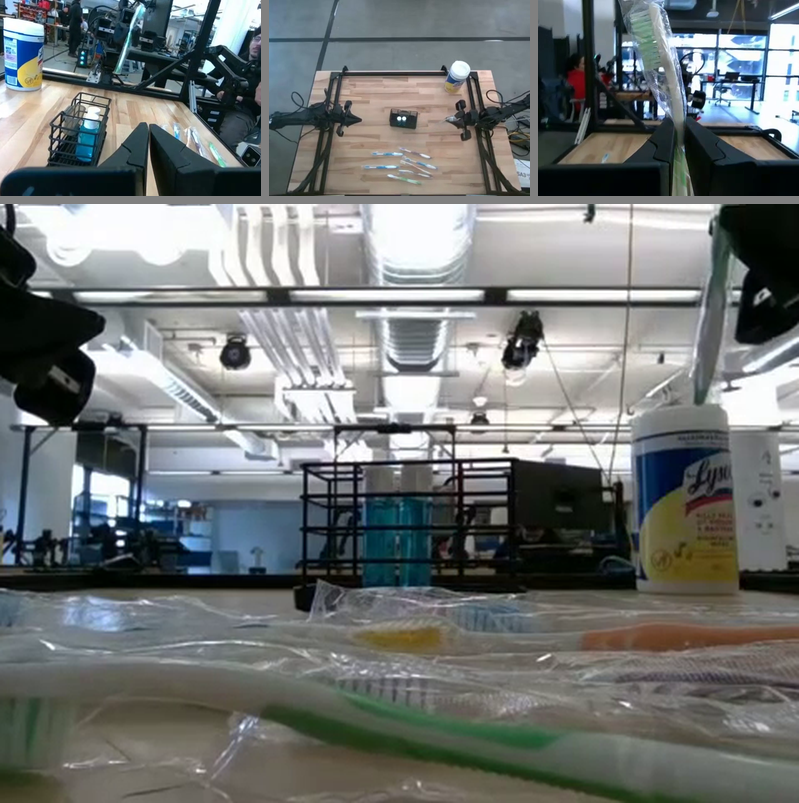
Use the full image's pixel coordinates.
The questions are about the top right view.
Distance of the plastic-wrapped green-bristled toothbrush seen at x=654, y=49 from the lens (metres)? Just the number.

0.12

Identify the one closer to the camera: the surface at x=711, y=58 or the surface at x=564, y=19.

surface at x=564, y=19

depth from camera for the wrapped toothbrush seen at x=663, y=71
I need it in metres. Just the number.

0.13

